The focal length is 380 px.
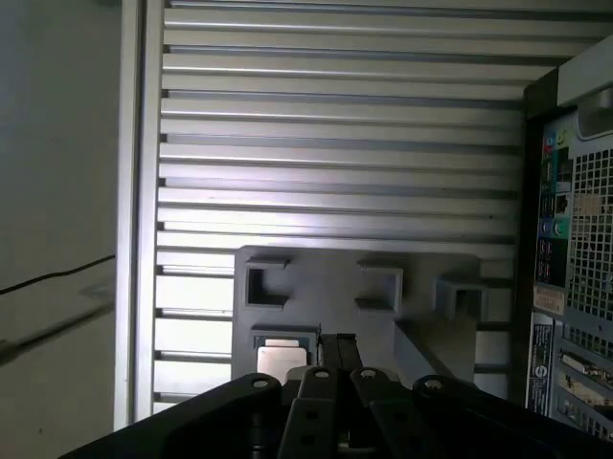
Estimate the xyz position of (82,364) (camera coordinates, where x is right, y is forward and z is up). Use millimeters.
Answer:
(-710, 1184, -414)

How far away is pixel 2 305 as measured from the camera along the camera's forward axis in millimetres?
1187

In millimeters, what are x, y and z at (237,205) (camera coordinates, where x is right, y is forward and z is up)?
(-63, 341, 26)

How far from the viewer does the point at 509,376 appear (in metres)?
0.337

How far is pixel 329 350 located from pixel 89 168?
1.260 meters

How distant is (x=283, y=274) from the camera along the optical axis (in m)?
0.335

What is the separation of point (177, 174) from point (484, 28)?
302 mm

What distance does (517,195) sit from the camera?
0.335m

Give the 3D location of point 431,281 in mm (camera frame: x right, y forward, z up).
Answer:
(110, 334, -42)

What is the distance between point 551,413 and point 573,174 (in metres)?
0.202

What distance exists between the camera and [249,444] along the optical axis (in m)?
0.106

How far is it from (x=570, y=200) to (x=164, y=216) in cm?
33.2

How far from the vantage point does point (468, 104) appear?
0.333m

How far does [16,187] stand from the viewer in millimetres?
1175

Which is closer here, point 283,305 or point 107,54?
point 283,305

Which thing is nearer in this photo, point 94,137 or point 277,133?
point 277,133

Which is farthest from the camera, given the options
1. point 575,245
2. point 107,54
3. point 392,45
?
point 107,54

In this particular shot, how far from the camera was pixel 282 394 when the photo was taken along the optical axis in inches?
4.41

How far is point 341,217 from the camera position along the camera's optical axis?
1.114 ft

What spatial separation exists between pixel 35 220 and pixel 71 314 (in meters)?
0.315

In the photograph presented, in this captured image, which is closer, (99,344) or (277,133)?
(277,133)

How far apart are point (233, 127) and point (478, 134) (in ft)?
0.716

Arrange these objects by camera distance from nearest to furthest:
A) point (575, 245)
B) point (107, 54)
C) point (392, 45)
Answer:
point (575, 245) < point (392, 45) < point (107, 54)
